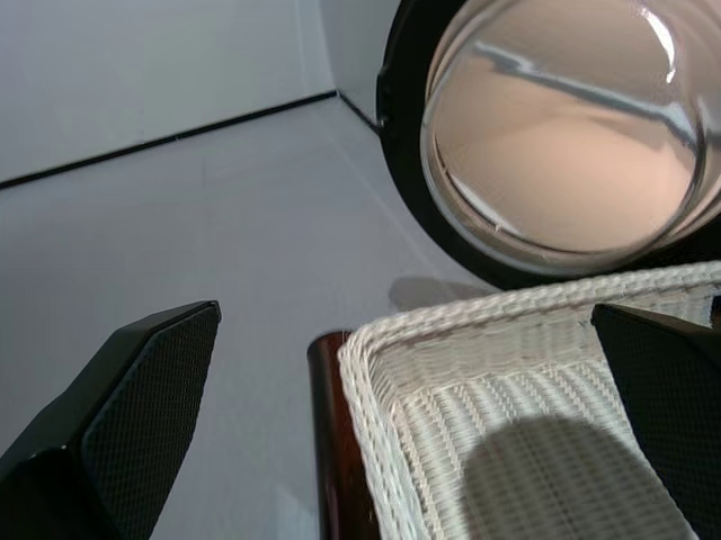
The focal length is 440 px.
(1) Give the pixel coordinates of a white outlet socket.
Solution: No white outlet socket in this image
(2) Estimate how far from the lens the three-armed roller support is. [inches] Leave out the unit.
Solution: Not in frame
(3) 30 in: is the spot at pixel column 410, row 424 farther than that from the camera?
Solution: No
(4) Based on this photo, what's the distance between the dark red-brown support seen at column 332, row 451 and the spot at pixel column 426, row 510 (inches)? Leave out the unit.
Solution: 3
